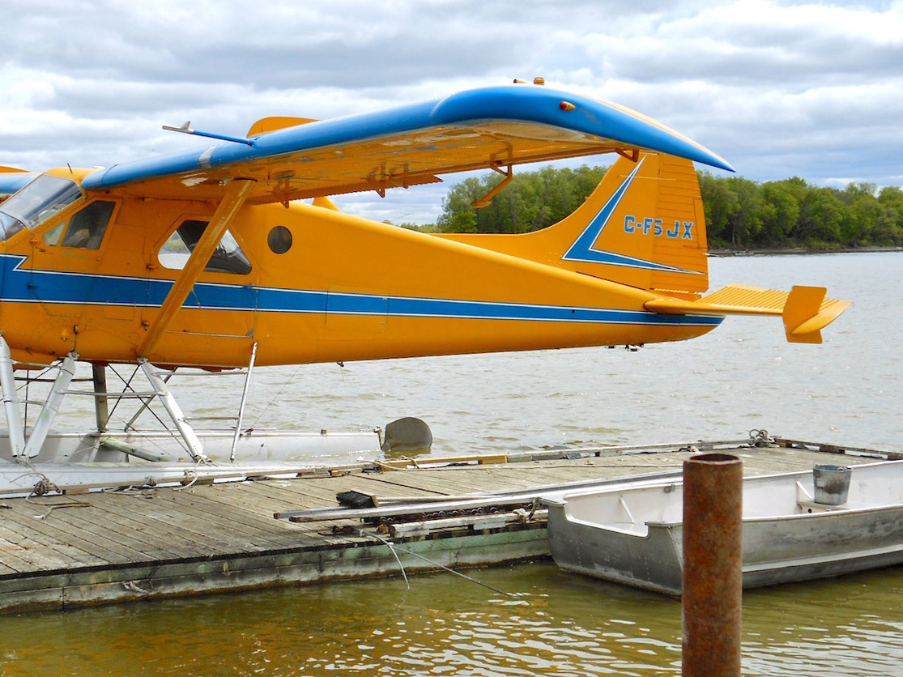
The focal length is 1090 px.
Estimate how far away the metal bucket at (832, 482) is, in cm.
853.1
